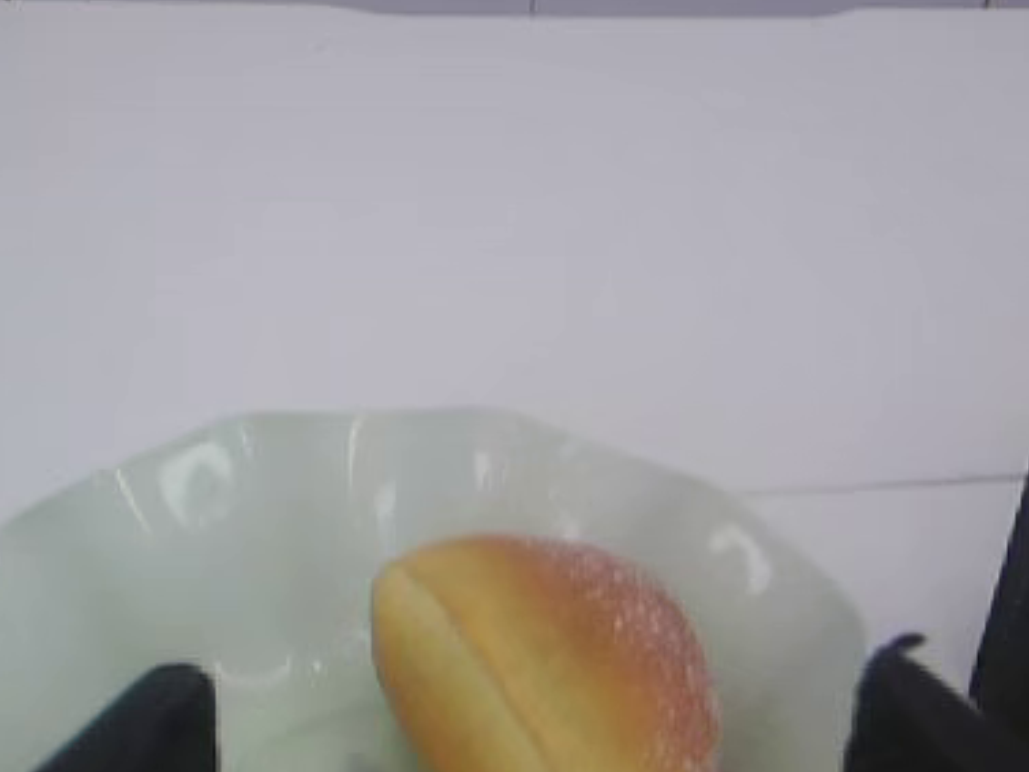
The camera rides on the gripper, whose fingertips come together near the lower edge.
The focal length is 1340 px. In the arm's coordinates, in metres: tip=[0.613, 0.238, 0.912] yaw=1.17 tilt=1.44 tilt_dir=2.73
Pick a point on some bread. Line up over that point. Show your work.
Bread: pixel (544, 677)
Where the gripper would land: below the picture
Offset right in the picture ≈ 0.014 m
Offset up in the picture ≈ 0.133 m
Picture right, in the arm's axes = (cos(yaw), sin(yaw)) = (cos(1.17), sin(1.17)) = (0.390, 0.921)
Picture up, in the arm's axes = (-sin(yaw), cos(yaw)) = (-0.921, 0.390)
Move = offset right × picture right + offset up × picture up = 0.014 × (0.390, 0.921) + 0.133 × (-0.921, 0.390) = (-0.117, 0.065) m
Target = tip + move = (0.613, 0.238) + (-0.117, 0.065) = (0.496, 0.303) m
Distance to move = √((-0.117)² + 0.065²) = 0.134 m
Lined up before moving (within 0.02 m)? 0.134 ≥ 0.02, so no
